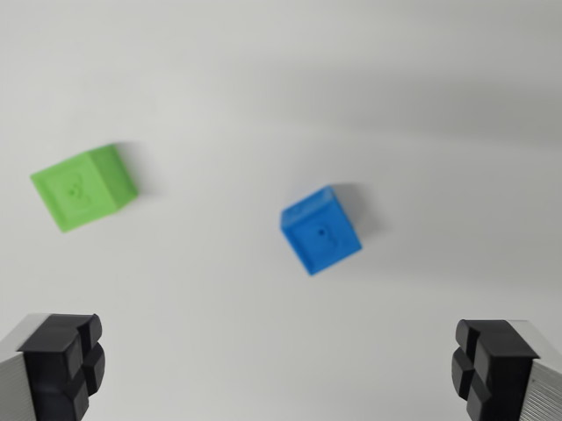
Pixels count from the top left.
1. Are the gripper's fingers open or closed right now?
Open, spread wide apart
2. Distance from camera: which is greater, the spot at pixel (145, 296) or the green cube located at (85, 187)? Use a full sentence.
Of the spot at pixel (145, 296) and the green cube located at (85, 187), the more remote from the camera is the spot at pixel (145, 296).
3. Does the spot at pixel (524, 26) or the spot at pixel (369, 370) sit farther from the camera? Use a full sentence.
Seen from the camera, of the spot at pixel (524, 26) and the spot at pixel (369, 370) the further one is the spot at pixel (369, 370).
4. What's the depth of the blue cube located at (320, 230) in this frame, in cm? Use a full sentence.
Seen from the camera, the blue cube located at (320, 230) lies at a depth of 38.6 centimetres.
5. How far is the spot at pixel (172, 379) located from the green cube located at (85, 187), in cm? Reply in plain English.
Straight-line distance, the spot at pixel (172, 379) to the green cube located at (85, 187): 23.2 centimetres.
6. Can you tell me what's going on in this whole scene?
A green cube and a blue cube sit apart from each other on a plain white surface, with soft shadows around them. Dark gripper fingers show at the lower left and lower right corners, and nothing is held between them.
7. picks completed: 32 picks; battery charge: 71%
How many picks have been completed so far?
32 picks
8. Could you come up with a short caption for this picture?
Two colourful cubes on white
